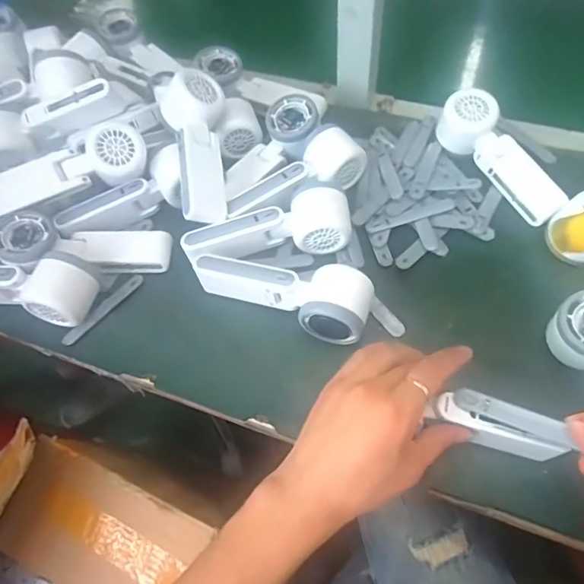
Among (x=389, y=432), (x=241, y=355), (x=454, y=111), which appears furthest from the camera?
(x=454, y=111)

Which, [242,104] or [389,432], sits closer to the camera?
[389,432]

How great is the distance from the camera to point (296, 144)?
20.27 inches

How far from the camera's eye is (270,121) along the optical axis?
519 millimetres

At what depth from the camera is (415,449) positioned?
327 mm

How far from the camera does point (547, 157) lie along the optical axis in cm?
51.8

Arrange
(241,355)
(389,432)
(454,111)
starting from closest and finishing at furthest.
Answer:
(389,432)
(241,355)
(454,111)

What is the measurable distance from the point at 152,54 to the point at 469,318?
528 mm

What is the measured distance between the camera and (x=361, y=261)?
0.471 metres

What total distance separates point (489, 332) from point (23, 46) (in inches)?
26.41

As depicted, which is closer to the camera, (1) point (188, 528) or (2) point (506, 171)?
(2) point (506, 171)

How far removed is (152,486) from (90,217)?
32.8cm

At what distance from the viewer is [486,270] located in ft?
1.487

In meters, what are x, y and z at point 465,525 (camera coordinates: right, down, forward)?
(0.164, 0.221, 0.441)

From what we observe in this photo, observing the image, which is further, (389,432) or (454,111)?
(454,111)

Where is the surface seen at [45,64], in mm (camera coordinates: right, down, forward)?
(-262, -242, 496)

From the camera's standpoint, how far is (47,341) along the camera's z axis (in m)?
0.443

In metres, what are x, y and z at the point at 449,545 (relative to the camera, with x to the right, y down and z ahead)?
(0.145, 0.234, 0.430)

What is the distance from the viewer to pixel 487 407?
350 mm

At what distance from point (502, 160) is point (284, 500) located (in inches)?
15.76

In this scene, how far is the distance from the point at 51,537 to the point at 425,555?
45.8 centimetres

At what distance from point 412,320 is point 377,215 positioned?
0.120 m

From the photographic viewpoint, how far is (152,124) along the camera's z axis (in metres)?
0.535
